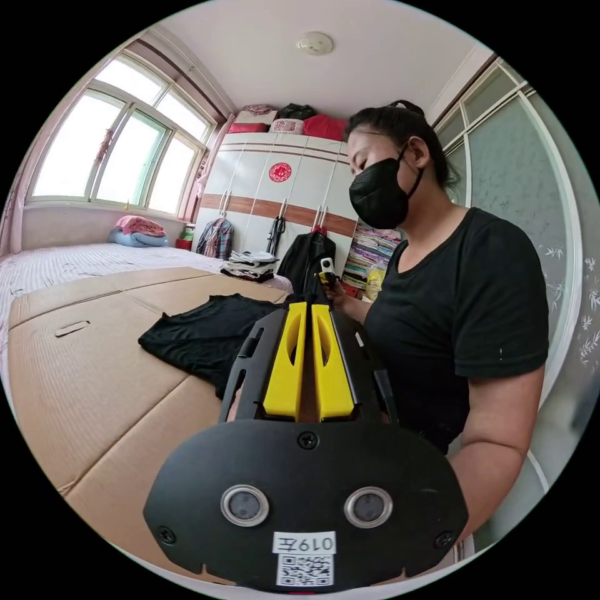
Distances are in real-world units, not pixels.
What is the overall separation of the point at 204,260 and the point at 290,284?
93.4 cm

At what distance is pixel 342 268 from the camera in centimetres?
241.1

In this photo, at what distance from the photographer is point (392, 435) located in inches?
1.77

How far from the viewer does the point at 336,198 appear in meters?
2.208

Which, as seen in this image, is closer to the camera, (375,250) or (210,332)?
(210,332)

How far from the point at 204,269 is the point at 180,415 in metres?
1.276

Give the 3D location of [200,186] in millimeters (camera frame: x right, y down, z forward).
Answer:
(-1853, -2121, 2463)

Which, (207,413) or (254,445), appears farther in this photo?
(207,413)

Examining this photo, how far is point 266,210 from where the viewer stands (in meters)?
2.368

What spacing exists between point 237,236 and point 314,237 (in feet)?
3.936

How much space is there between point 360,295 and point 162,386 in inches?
101.08

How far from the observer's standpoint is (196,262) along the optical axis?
1413 millimetres

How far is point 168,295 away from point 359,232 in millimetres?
2495

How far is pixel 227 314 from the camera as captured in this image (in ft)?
1.754

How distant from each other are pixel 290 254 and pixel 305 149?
170.0 cm

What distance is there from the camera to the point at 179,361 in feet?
0.880

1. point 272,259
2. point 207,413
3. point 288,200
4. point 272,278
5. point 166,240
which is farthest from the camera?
point 288,200

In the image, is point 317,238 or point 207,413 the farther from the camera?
point 317,238

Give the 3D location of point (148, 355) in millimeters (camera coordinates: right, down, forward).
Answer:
(-306, 105, 260)

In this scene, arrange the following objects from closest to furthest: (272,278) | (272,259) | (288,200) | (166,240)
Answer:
(272,259), (272,278), (166,240), (288,200)

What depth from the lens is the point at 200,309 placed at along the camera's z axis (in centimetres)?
51.3

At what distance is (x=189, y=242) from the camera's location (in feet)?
8.496

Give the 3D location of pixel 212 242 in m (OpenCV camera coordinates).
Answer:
(-1.331, -0.901, 2.338)
